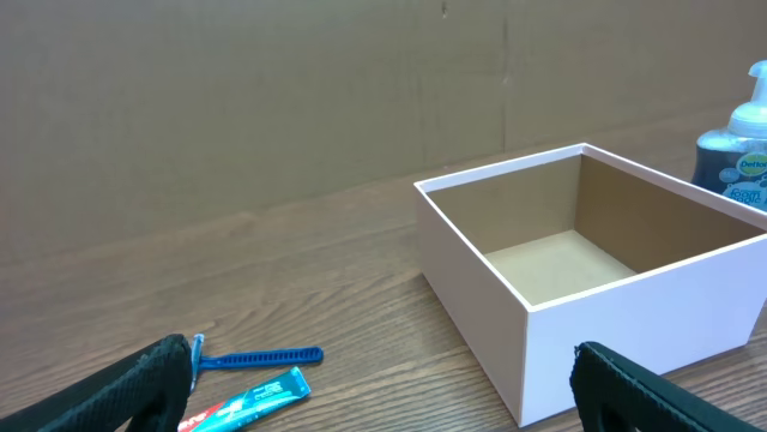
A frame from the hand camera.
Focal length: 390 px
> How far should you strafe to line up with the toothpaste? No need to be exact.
76mm left
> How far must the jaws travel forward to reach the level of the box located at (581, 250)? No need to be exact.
279mm
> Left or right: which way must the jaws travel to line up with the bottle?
right
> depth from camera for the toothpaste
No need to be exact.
289mm
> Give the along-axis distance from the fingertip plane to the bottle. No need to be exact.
278mm
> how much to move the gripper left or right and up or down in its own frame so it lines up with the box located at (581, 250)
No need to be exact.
205mm right, then 137mm down
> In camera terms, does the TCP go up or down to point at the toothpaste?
down
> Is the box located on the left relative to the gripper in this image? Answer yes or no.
no
